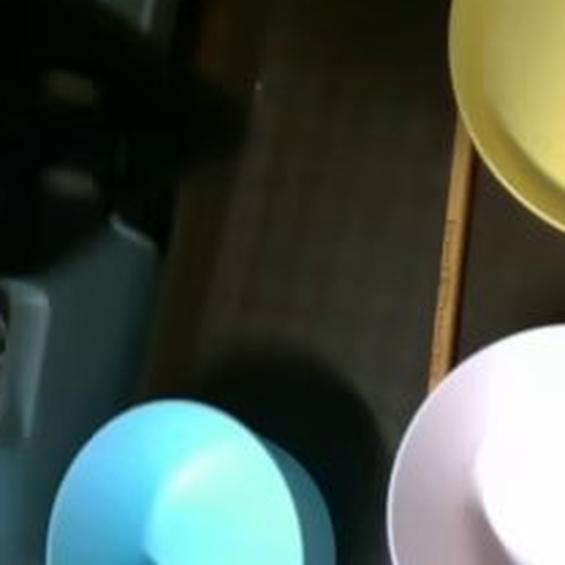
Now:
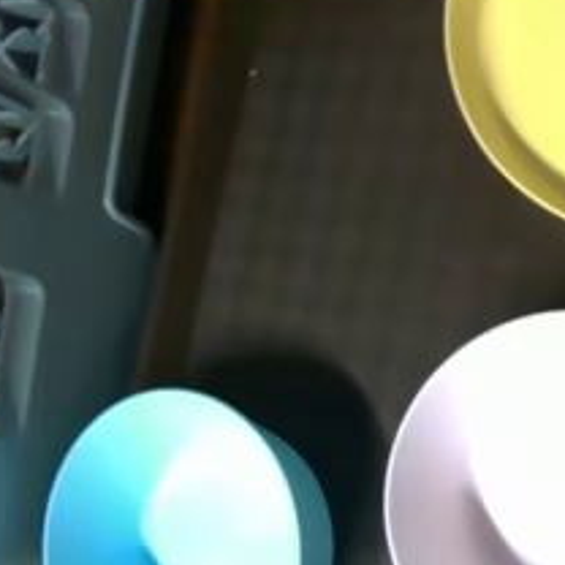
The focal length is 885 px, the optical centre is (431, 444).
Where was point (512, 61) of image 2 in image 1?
[515, 76]
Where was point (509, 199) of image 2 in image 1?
[512, 213]
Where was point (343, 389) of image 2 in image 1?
[346, 401]
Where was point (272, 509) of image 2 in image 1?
[275, 520]
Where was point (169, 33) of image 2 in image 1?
[176, 47]
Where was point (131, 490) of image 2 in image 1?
[135, 500]
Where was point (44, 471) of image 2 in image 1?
[48, 480]
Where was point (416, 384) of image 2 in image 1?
[420, 396]
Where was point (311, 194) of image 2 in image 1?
[315, 206]
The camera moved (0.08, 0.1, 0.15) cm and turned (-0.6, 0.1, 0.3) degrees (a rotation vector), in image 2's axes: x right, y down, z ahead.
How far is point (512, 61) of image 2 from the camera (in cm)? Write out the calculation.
Same point in image 1: (515, 76)
Lens distortion: small
Corrected for the turn = (515, 76) rotated by (0.6, -0.1, -0.3) degrees = (512, 65)
Disparity in y = 65 - 61 = 4 px, too small to triangulate
Depth ≈ 32.9 cm
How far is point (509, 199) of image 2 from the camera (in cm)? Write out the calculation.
Same point in image 1: (512, 213)
Lens distortion: small
Corrected for the turn = (512, 213) rotated by (0.6, -0.1, -0.3) degrees = (509, 203)
Disparity in y = 203 - 199 = 4 px, too small to triangulate
Depth ≈ 33.2 cm
